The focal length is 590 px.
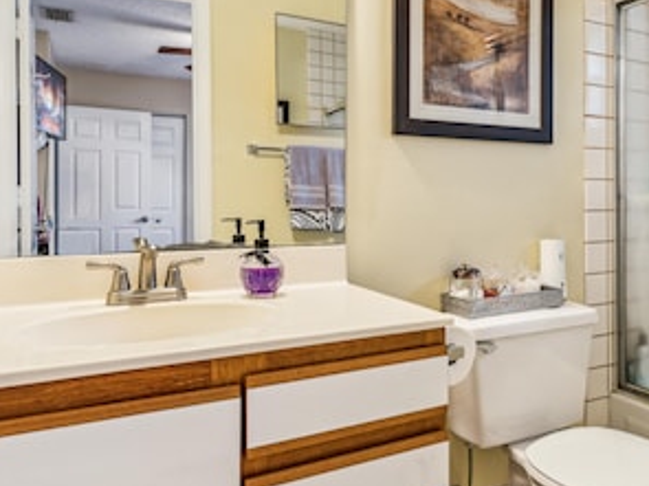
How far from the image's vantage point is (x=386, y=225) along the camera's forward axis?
1.60 meters

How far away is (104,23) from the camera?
54.6 inches

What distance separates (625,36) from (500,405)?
131 cm

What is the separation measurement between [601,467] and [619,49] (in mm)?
1363

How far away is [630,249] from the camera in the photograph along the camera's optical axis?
6.14 feet

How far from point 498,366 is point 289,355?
0.72m

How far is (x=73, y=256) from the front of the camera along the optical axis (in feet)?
4.54

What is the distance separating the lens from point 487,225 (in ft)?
5.61

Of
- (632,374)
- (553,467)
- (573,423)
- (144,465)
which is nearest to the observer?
(144,465)

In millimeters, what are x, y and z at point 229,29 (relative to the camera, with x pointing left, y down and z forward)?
(211, -514, 1458)

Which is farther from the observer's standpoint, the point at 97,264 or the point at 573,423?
the point at 573,423

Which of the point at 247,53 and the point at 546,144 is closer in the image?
the point at 247,53

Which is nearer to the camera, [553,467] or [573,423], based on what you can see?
[553,467]

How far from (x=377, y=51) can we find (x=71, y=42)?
0.69 m

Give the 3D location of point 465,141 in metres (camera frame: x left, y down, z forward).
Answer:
(-0.42, -0.30, 1.66)

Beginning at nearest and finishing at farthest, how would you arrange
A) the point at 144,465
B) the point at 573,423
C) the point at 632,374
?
the point at 144,465 < the point at 573,423 < the point at 632,374

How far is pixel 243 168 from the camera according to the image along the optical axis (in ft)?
4.88

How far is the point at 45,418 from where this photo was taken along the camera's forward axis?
0.88 metres

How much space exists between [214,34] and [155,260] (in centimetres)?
54

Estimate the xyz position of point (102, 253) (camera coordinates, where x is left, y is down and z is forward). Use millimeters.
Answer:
(449, 16, 1400)

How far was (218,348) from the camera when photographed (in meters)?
0.95

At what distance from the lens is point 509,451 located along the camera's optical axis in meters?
1.65

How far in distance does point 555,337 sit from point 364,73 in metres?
0.88
